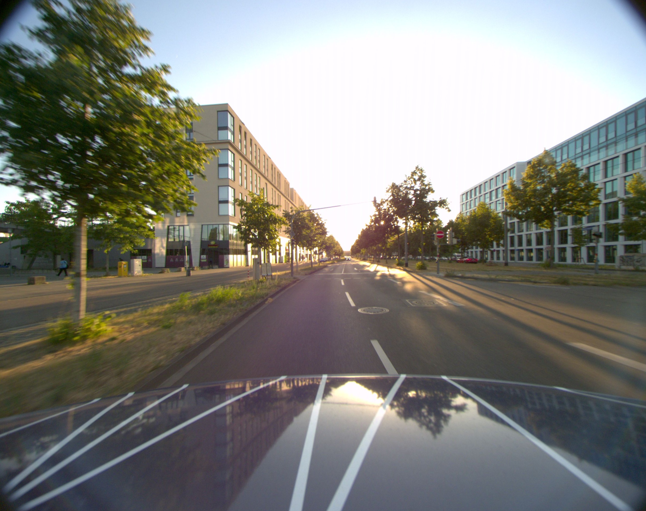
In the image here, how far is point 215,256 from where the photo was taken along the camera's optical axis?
120 ft

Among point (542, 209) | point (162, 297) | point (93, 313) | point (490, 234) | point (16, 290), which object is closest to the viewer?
point (93, 313)

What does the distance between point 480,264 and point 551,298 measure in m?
27.6

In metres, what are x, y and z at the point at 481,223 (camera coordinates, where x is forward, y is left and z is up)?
(29.40, -20.23, 4.03)

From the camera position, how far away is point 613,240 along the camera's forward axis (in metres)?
36.1

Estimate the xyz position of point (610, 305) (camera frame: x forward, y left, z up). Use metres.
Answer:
(6.72, -8.47, -1.46)

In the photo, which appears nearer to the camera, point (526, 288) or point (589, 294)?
point (589, 294)

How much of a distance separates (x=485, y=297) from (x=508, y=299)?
0.68 metres

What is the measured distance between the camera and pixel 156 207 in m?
4.29

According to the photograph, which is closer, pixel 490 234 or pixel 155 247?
pixel 490 234

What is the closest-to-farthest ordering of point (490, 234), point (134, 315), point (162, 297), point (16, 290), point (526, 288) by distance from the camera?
point (134, 315) < point (526, 288) < point (162, 297) < point (16, 290) < point (490, 234)

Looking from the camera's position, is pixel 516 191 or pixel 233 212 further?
pixel 233 212

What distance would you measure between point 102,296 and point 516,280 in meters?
21.1

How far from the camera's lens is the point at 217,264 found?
119ft

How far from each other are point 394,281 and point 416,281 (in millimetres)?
1332

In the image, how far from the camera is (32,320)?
730 centimetres

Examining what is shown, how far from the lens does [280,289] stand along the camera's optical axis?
1150cm

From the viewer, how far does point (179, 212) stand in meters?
4.67

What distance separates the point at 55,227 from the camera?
2887 centimetres

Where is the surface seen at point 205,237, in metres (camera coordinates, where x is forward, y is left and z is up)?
(36.36, 18.33, 2.74)

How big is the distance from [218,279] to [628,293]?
23.0m

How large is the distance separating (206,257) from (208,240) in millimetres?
2643

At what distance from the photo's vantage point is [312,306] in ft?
26.4
